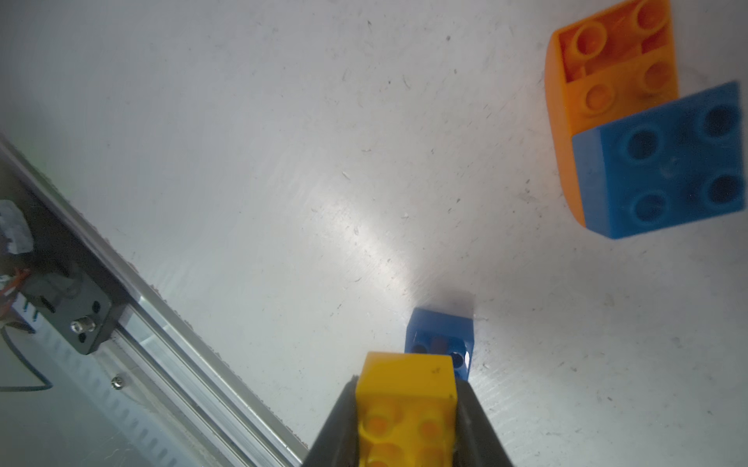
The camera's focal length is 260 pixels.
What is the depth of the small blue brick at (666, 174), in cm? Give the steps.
True size ~ 3.0 cm
Edge pixels: (651, 108), (678, 224)
Apparent size = sqrt((678 - 651)**2 + (224 - 108)**2) = 119 px
Distance from the camera = focal length * true size / apparent size = 260 * 3.0 / 119 = 6.6 cm
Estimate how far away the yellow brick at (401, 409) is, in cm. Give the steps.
True size ~ 2.8 cm
Edge pixels: (357, 409), (456, 409)
Apparent size = 456 - 357 = 99 px
Distance from the camera = focal length * true size / apparent size = 260 * 2.8 / 99 = 7.4 cm
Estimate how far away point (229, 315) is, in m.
0.170
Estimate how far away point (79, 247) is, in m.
0.187
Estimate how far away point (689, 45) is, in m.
0.090
